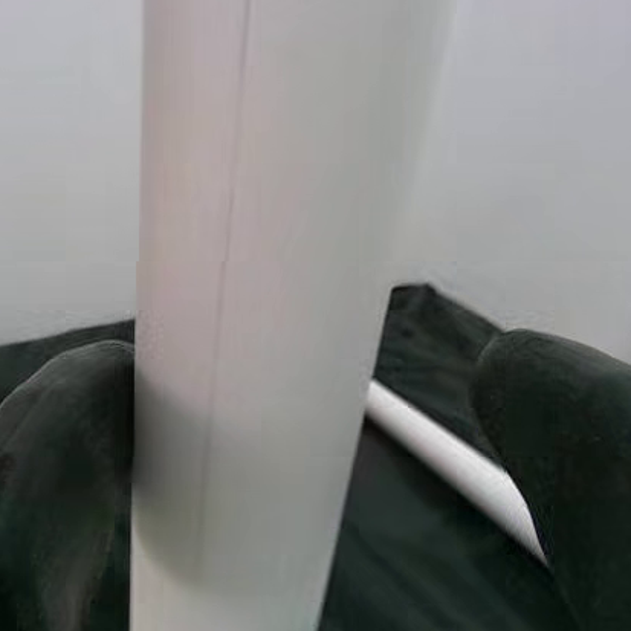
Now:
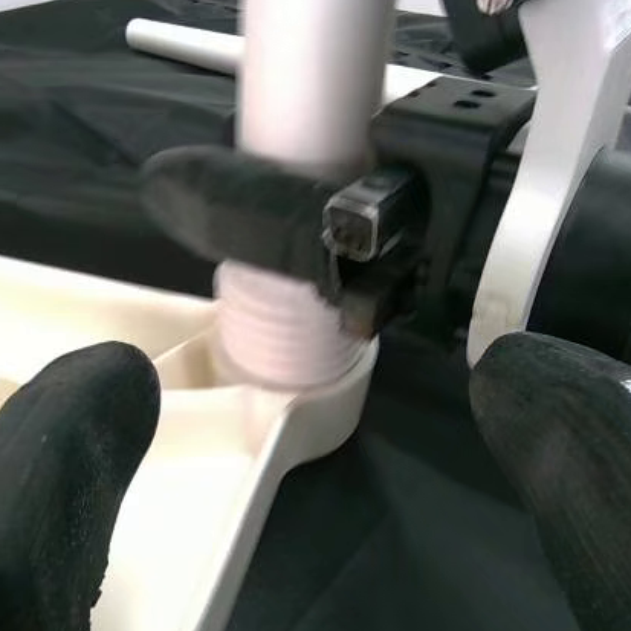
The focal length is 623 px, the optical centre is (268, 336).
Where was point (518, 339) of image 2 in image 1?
on the gripper
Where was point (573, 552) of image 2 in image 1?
on the gripper
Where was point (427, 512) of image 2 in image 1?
out of view
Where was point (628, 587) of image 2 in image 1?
on the gripper
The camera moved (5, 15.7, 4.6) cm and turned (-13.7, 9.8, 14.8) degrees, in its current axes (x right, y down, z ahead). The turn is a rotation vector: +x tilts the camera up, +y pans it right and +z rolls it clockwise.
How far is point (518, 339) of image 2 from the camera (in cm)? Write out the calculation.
Match in image 1: it moves with the camera, so can't triangulate
Depth by eye ≈ 9.6 cm
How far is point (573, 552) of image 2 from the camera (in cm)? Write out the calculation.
Match in image 1: it moves with the camera, so can't triangulate
Depth by eye ≈ 7.4 cm
